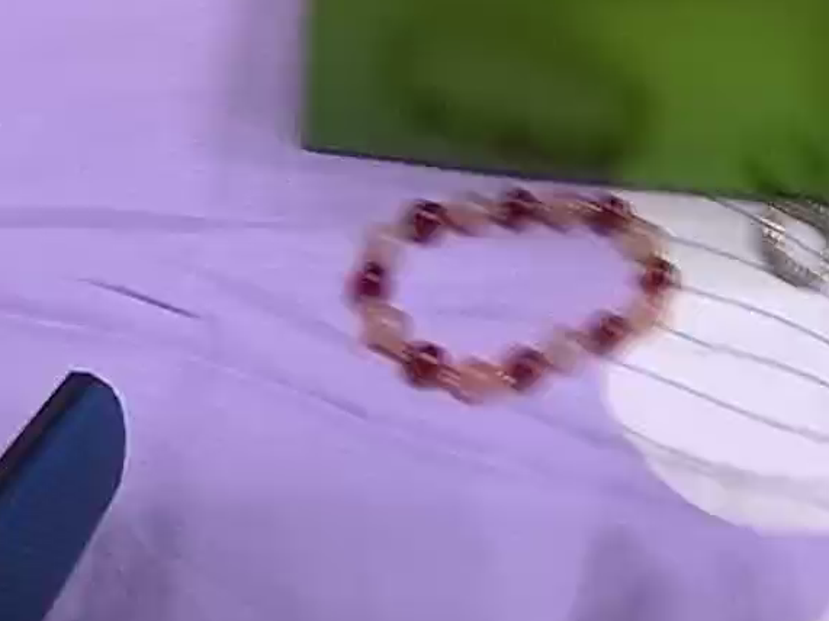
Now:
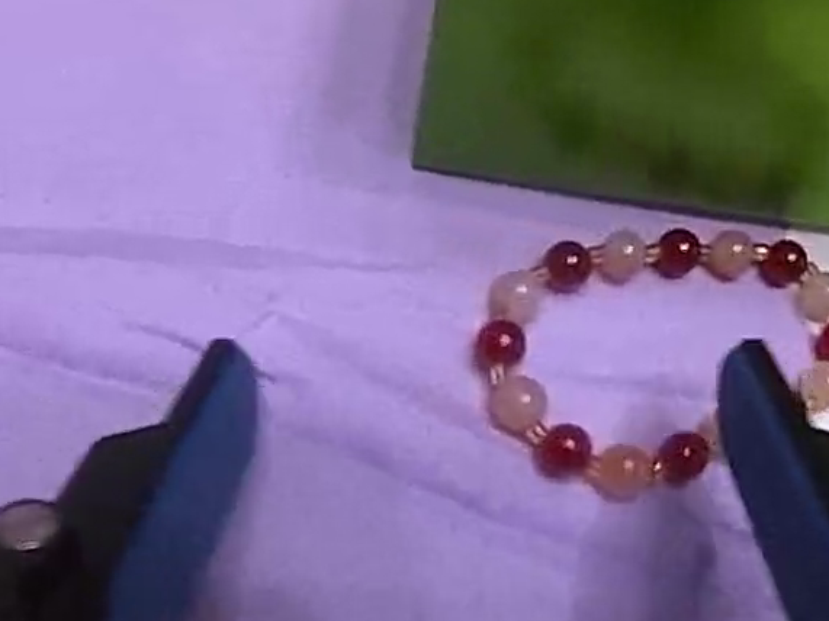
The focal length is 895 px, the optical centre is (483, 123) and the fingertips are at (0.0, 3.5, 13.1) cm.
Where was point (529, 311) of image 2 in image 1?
[396, 257]
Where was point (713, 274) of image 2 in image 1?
[550, 226]
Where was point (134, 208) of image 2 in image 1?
[78, 190]
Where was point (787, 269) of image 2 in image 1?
[614, 221]
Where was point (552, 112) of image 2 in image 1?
[411, 103]
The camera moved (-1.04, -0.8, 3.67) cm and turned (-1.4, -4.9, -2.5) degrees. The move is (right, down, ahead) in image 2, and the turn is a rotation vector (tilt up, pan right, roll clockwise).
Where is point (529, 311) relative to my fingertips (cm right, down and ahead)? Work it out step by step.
Match in image 1: (396, 257)
Lens distortion: small
Corrected for the turn = (396, 257) rotated by (1.4, 4.9, 2.5) degrees = (468, 232)
Shift in y = 232 − 311 = -79 px
Pixels from centre = 232 − 123 = 109 px
Depth = (focal length × move down − pixels from centre × move ahead) / shift = (895 × (-0.8) − 109 × 3.67) / (-79) = (-716 − 400.03) / (-79) = -1116.03 / (-79) = 14.1 cm
Right of the camera = (x − centre x) × depth / focal length = (529 − 483) × 14.1 / 895 = 0.7 cm
Down from the camera = (y − centre y) × depth / focal length = (311 − 123) × 14.1 / 895 = 3.0 cm
Offset = (right, down, depth) − fingertips = (0.7, 3.0, 14.1) − (0.0, 3.5, 13.1) = (0.7, -0.5, 1.0) cm
Between the fingers? maybe
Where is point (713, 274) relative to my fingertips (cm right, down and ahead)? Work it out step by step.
Match in image 1: (550, 226)
Lens distortion: small
Corrected for the turn = (550, 226) rotated by (1.4, 4.9, 2.5) degrees = (623, 209)
Shift in x = 623 − 713 = -90 px
Pixels from centre = 623 − 483 = 140 px
Depth = (focal length × move right − pixels from centre × move ahead) / shift = (895 × (-1.04) − 140 × 3.67) / (-90) = (-930.8 − 513.8) / (-90) = -1444.6 / (-90) = 16.1 cm
Right of the camera ≈ 4.3 cm
Down from the camera ≈ 2.8 cm
Offset = (right, down, depth) − fingertips = (4.3, 2.8, 16.1) − (0.0, 3.5, 13.1) = (4.3, -0.7, 3.0) cm
Between the fingers? no
